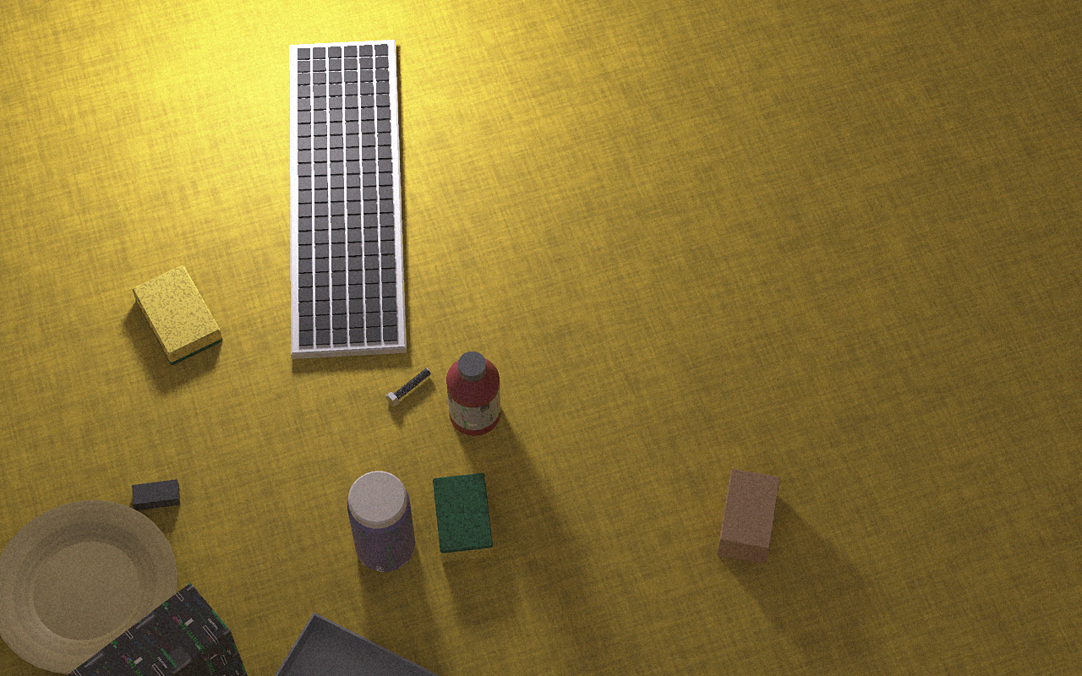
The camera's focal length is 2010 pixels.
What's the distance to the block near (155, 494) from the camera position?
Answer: 218 centimetres, roughly.
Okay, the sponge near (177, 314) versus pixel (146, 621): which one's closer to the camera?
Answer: Closer: pixel (146, 621)
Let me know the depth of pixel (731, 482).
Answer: Looks like 216 centimetres.
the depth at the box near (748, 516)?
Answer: Roughly 214 centimetres from the viewpoint.
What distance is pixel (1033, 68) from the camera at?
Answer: That's 247 centimetres.
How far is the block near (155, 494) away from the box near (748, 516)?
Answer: Estimated: 64 centimetres.
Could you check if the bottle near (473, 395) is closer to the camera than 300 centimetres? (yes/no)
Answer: yes
